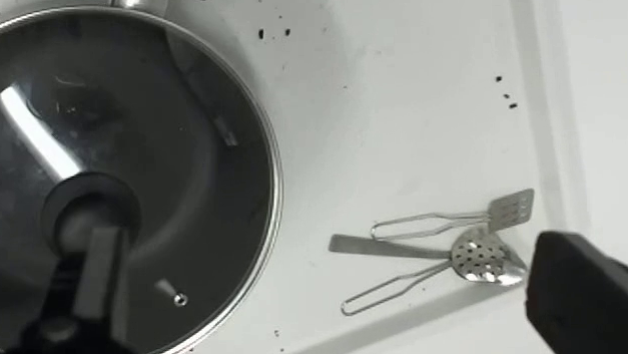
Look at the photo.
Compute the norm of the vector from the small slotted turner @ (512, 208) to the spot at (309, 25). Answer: ~0.24 meters
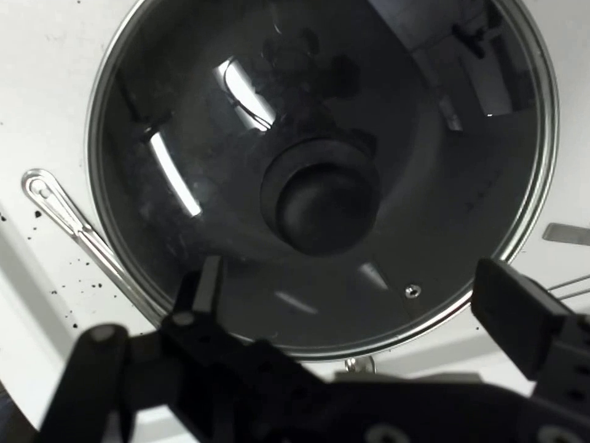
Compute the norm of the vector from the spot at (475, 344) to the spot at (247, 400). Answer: ~0.40 meters
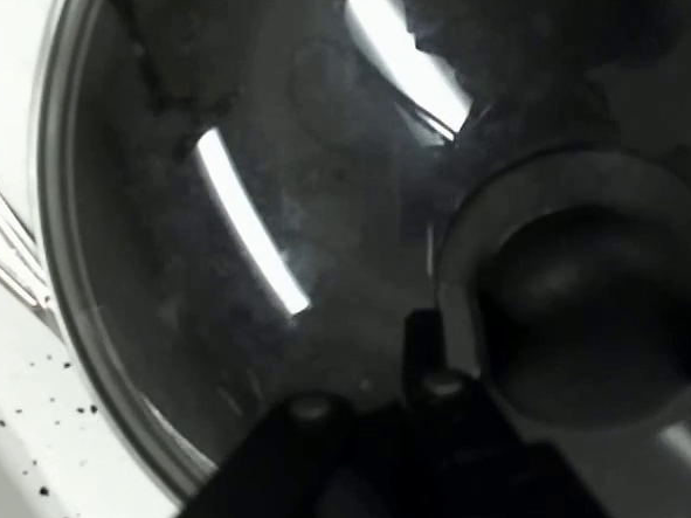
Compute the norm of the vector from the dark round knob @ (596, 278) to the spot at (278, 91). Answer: ~0.17 meters
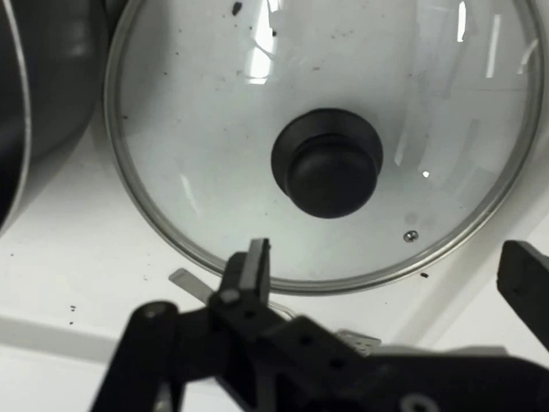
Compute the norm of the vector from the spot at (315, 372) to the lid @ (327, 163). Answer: ~0.14 meters
